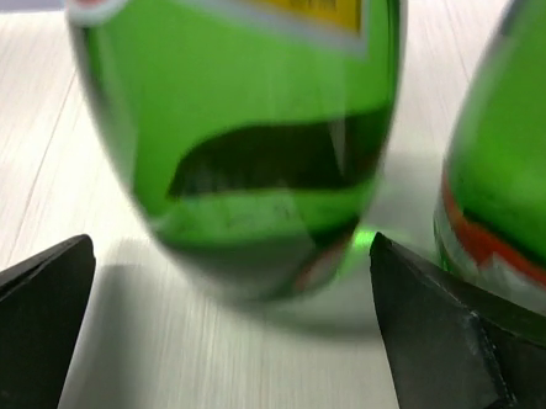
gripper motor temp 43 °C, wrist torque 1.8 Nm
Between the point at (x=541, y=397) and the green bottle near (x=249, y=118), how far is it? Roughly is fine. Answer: 6 centimeters
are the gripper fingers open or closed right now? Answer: The fingers are open, with a wide gap between them.
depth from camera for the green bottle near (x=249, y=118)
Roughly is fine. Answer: 8 centimeters
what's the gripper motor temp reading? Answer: The gripper motor is at 43 °C.
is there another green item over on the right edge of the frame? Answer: Yes, partly cut off
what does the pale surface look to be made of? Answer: It looks like light wood or a wood-effect laminate.
